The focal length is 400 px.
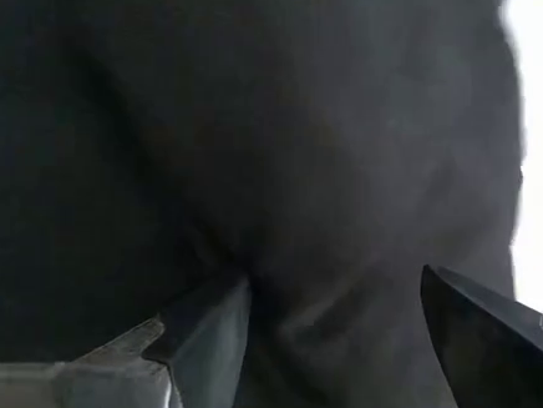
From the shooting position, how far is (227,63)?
104 millimetres

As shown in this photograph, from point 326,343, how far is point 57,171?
9.1cm

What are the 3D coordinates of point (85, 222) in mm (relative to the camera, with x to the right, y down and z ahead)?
(-48, 5, 106)

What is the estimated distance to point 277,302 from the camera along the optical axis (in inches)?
4.65

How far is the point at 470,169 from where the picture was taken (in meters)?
0.16

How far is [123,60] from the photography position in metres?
0.10

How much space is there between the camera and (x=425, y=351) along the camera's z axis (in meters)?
0.15

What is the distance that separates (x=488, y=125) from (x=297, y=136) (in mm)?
105

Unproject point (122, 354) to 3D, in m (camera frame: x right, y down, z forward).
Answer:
(-0.022, 0.023, 0.062)

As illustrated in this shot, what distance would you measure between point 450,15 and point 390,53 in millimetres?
41

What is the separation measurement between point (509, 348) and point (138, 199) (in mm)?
92

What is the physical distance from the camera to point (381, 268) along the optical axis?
134 mm

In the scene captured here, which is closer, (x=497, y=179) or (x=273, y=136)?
(x=273, y=136)

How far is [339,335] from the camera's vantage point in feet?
0.42

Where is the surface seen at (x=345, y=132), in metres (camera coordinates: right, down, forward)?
(0.022, -0.021, 0.119)

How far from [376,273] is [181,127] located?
0.253 ft

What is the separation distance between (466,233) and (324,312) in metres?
0.08

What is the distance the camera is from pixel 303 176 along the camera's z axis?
4.51 inches

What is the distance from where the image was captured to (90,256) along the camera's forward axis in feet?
0.35

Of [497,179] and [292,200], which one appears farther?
[497,179]
